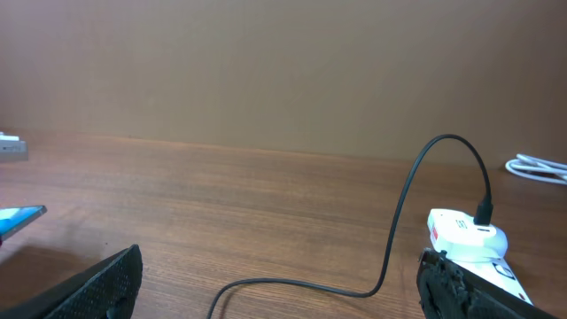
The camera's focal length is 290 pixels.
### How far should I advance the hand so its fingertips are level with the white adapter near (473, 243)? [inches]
The white adapter near (473, 243): 6.5 in.

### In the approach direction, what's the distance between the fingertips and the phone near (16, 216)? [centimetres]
20.2 cm in the pointing direction.

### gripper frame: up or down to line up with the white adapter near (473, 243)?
Shift down.

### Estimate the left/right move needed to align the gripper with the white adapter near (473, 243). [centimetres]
20.2 cm right, approximately.

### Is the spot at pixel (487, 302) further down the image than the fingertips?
Yes.

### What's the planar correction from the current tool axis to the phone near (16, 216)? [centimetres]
Move the gripper 31.2 cm left and 13.0 cm down.

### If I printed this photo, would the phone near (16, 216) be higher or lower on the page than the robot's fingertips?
The phone near (16, 216) is higher in the photo.

